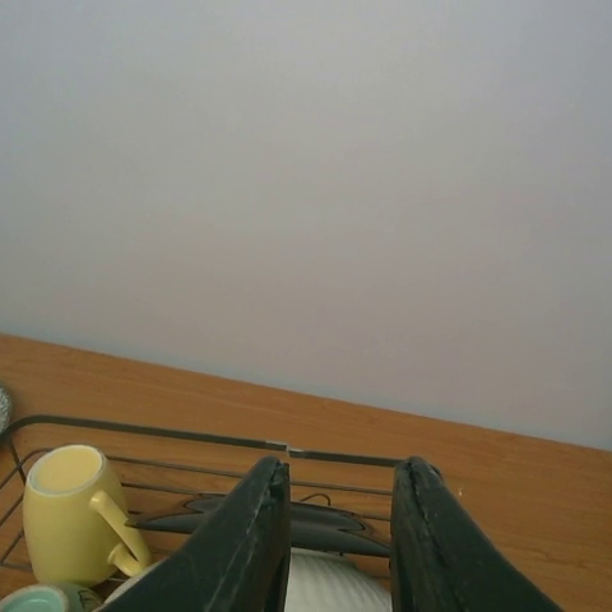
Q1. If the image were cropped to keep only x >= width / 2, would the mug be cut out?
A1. Yes.

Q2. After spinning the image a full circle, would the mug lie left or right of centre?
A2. Left.

